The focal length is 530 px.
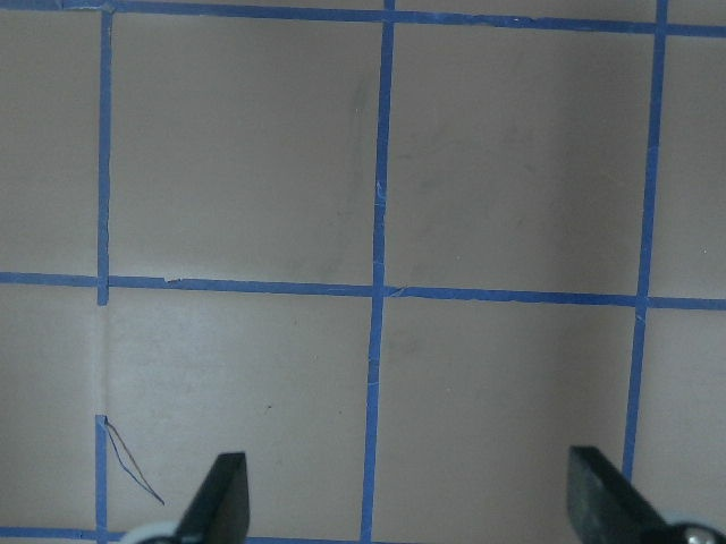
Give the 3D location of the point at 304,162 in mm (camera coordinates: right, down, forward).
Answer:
(-54, -97, 465)

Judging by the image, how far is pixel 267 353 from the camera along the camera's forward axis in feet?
1.572

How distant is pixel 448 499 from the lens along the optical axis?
49.1cm

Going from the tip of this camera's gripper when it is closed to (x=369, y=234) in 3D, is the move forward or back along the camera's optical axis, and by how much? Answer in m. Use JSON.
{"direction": "forward", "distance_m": 0.311}

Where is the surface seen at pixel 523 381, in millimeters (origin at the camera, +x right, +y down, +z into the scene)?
(144, 100, 482)

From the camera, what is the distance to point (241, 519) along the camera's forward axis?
13.7 cm

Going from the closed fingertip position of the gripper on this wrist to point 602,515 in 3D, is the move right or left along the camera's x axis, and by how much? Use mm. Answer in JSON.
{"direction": "right", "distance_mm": 44}

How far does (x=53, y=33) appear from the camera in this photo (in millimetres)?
455

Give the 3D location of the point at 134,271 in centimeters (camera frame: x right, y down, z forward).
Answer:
(-20.7, -0.1, 47.2)

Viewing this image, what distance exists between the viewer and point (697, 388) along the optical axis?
1.588ft

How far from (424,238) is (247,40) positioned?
231 mm

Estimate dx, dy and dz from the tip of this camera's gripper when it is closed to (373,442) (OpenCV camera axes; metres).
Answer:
(-0.004, 0.100, 0.326)

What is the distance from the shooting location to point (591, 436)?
48.7 cm

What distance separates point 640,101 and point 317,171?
0.955 feet

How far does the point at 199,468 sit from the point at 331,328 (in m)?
0.181

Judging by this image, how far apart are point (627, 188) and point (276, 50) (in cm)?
33.3

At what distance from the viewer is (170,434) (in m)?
0.485

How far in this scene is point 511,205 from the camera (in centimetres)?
46.9

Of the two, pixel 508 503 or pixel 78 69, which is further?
pixel 508 503

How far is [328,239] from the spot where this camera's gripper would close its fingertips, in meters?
0.326

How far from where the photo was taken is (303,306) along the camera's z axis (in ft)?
1.561

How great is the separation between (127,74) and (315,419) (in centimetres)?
34.9

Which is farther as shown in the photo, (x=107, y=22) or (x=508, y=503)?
(x=508, y=503)

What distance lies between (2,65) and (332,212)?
315mm
